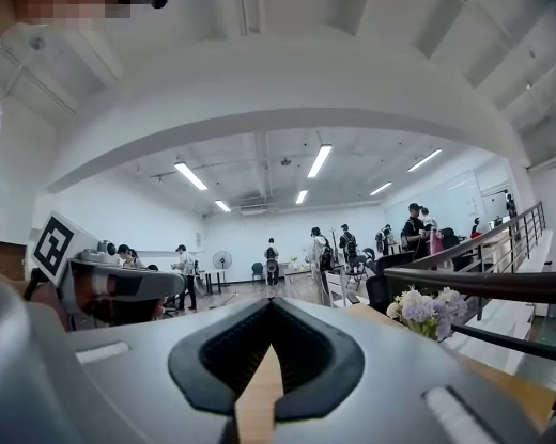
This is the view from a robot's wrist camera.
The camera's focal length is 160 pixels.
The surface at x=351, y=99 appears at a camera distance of 3 feet.
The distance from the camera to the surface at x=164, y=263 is 12 feet.
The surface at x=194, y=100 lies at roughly 3 feet from the camera.
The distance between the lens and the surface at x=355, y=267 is 13 feet.
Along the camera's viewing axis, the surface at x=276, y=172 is 16 feet out.
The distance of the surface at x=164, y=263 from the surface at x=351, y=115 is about 16 feet.
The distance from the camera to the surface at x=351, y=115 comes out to 3 feet.
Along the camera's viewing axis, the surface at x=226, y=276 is 19 feet out.
